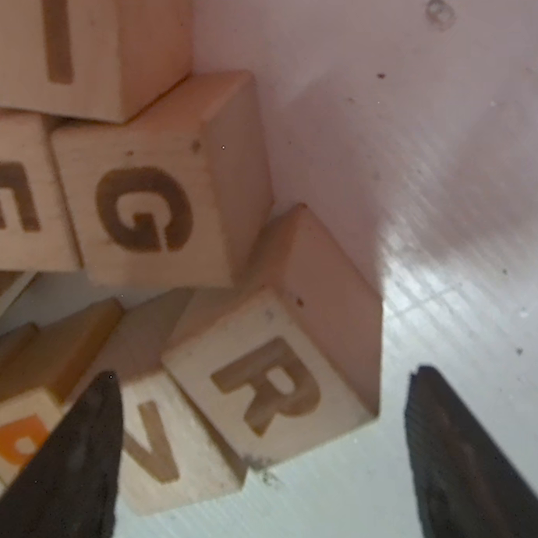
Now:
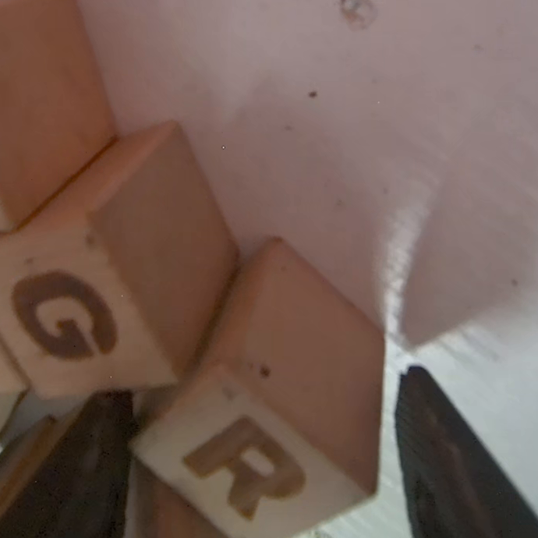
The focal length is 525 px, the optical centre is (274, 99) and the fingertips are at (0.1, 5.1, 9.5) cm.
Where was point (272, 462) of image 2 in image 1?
[293, 381]
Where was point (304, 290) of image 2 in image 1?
[325, 248]
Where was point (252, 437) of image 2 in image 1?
[280, 356]
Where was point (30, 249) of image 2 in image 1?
[134, 142]
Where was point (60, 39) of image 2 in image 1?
out of view
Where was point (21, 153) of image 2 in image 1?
[140, 60]
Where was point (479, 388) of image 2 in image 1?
[452, 359]
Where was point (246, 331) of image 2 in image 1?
[285, 267]
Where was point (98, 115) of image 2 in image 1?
[184, 49]
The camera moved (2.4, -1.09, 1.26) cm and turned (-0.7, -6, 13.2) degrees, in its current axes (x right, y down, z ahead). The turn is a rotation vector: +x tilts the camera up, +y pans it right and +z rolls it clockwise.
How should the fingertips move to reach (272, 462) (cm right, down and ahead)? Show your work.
Match in image 1: (293, 381)
Lens distortion: small
With the camera's turn undone = (293, 381) rotated by (0.7, 6, -13.2) degrees = (412, 359)
Shift in x = 412 − 272 = 140 px
Pixels from centre = 412 − 274 = 138 px
Depth = (focal length × move right − pixels from centre × move ahead) / shift = (525 × 2.4 − 138 × 1.26) / 140 = (1260 − 173.88) / 140 = 1086.12 / 140 = 7.8 cm
Right of the camera ≈ 0.0 cm
Down from the camera ≈ 5.0 cm
Offset = (right, down, depth) − fingertips = (0.0, 5.0, 7.8) − (0.1, 5.1, 9.5) = (-0.1, -0.1, -1.7) cm
Is that point where the fingertips would close? yes
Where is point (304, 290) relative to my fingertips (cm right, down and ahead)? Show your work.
Match in image 1: (325, 248)
Lens distortion: small
With the camera's turn undone = (325, 248) rotated by (0.7, 6, -13.2) degrees = (413, 222)
Shift in x = 413 − 304 = 109 px
Pixels from centre = 413 − 274 = 139 px
Depth = (focal length × move right − pixels from centre × move ahead) / shift = (525 × 2.4 − 139 × 1.26) / 109 = (1260 − 175.14) / 109 = 1084.86 / 109 = 10.0 cm
Right of the camera ≈ 0.6 cm
Down from the camera ≈ 3.4 cm
Offset = (right, down, depth) − fingertips = (0.6, 3.4, 10.0) − (0.1, 5.1, 9.5) = (0.5, -1.7, 0.5) cm
Is that point where the fingertips would close? maybe
